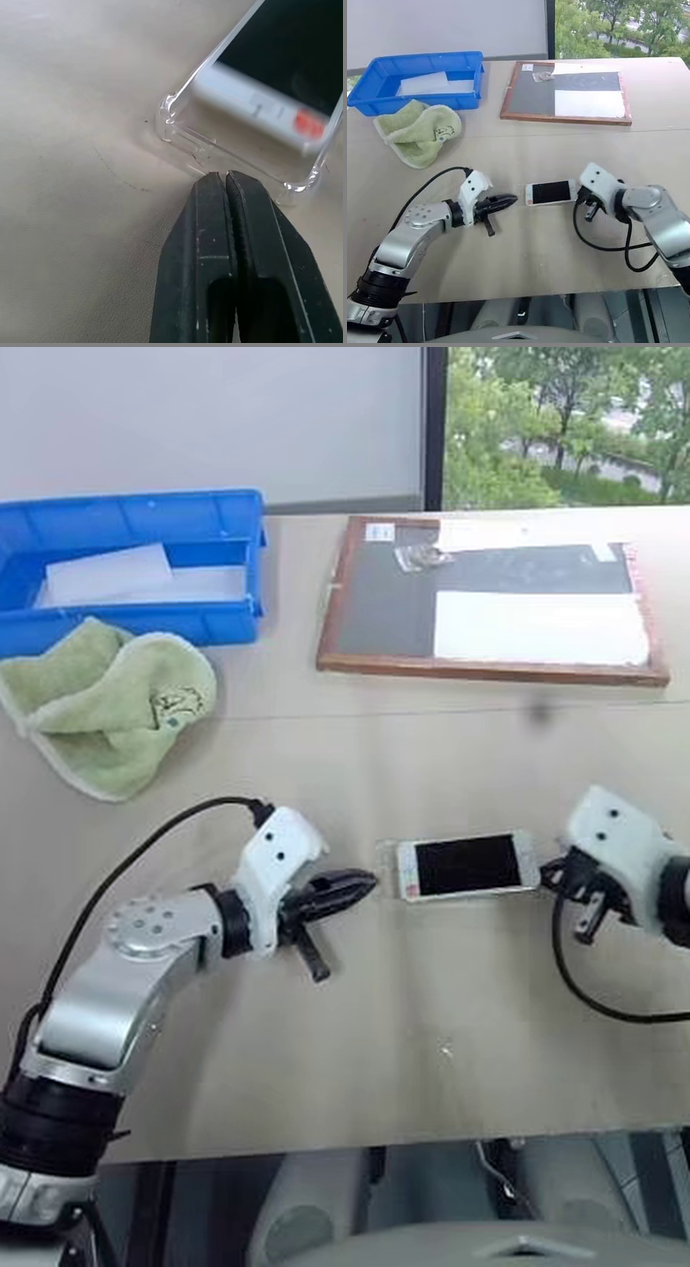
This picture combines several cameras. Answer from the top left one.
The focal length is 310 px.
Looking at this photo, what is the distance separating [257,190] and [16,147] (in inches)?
3.19

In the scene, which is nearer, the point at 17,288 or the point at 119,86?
the point at 17,288

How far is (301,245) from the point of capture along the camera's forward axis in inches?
2.43

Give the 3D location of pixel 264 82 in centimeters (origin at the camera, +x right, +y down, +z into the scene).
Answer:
(3.4, -3.3, 10.8)

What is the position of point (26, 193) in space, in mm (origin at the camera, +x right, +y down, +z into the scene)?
(-45, 7, 99)

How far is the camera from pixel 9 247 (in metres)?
0.091

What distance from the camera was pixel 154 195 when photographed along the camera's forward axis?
0.101 m

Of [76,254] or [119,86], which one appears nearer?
[76,254]

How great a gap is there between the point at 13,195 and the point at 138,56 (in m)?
0.072

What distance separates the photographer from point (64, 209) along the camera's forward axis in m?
0.097

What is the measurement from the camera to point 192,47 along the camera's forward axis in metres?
0.132

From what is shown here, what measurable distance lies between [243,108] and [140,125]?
37 millimetres

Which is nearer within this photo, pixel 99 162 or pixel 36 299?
pixel 36 299

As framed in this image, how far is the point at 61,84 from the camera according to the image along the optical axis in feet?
0.394

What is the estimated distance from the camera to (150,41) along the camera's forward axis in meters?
0.133

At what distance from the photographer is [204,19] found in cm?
14.2

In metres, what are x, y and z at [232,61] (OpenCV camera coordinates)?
(0.023, -0.041, 0.112)

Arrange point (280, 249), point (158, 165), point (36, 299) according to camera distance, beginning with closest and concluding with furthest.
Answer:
point (280, 249) < point (36, 299) < point (158, 165)

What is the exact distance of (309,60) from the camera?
0.115 metres

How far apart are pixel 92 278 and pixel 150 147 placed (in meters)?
0.046

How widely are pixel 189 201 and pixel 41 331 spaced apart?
50 mm

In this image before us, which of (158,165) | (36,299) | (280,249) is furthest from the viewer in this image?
(158,165)

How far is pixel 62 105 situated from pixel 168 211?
0.186 feet
